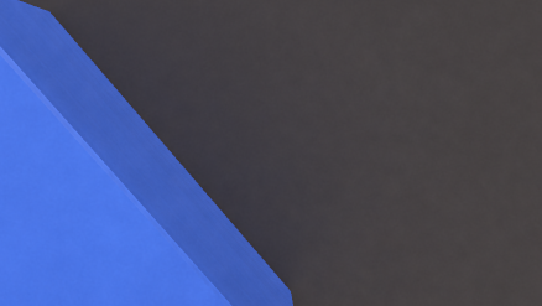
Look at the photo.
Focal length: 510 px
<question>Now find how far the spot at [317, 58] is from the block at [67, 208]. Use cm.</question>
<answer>8.0 cm.</answer>
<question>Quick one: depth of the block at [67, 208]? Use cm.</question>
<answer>9.3 cm.</answer>
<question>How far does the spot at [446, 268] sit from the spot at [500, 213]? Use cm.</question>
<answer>2.3 cm.</answer>
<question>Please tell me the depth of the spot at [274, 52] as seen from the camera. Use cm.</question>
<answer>14.3 cm.</answer>
